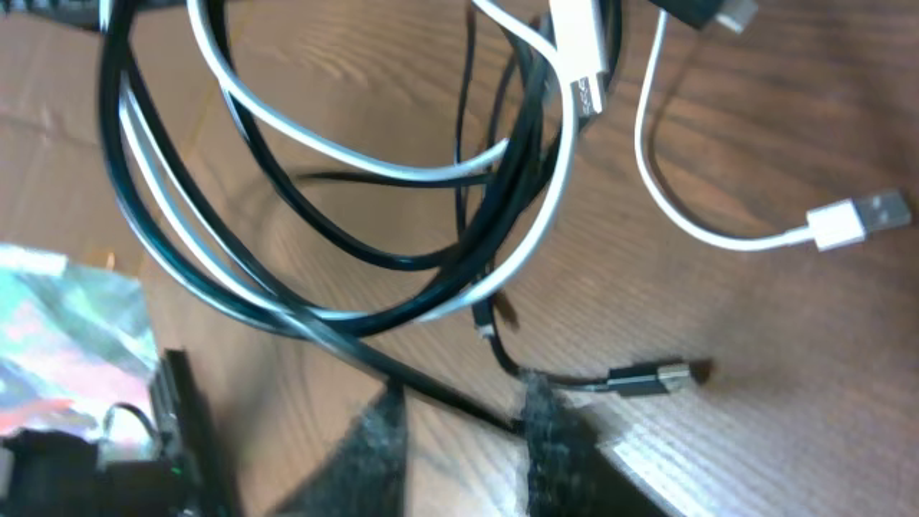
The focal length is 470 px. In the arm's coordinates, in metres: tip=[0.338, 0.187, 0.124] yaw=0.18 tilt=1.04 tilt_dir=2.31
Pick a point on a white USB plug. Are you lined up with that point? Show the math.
White USB plug: pixel (862, 220)
Where the gripper would land, going straight down: (672, 438)
Error right in the picture ≈ 0.077 m
Error up in the picture ≈ 0.070 m
Picture right, in the arm's axes = (cos(yaw), sin(yaw)) = (cos(0.18), sin(0.18)) = (0.984, 0.179)
Picture up, in the arm's axes = (-sin(yaw), cos(yaw)) = (-0.179, 0.984)
Move = error right × picture right + error up × picture up = 0.077 × (0.984, 0.179) + 0.070 × (-0.179, 0.984) = (0.063, 0.083) m
New position = tip + move = (0.338, 0.187) + (0.063, 0.083) = (0.401, 0.270) m
Length of the move = √(0.063² + 0.083²) = 0.104 m
Lined up (within 0.02 m)? 0.104 ≥ 0.02, so no
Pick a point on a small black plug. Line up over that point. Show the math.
Small black plug: pixel (654, 376)
Where the gripper would land, going straight down: (672, 438)
Error right in the picture ≈ -0.004 m
Error up in the picture ≈ 0.025 m
Picture right, in the arm's axes = (cos(yaw), sin(yaw)) = (cos(0.18), sin(0.18)) = (0.984, 0.179)
Picture up, in the arm's axes = (-sin(yaw), cos(yaw)) = (-0.179, 0.984)
Move = error right × picture right + error up × picture up = -0.004 × (0.984, 0.179) + 0.025 × (-0.179, 0.984) = (-0.008, 0.024) m
New position = tip + move = (0.338, 0.187) + (-0.008, 0.024) = (0.330, 0.211) m
Length of the move = √((-0.008)² + 0.024²) = 0.025 m
Lined up already (within 0.02 m)? 0.025 ≥ 0.02, so no
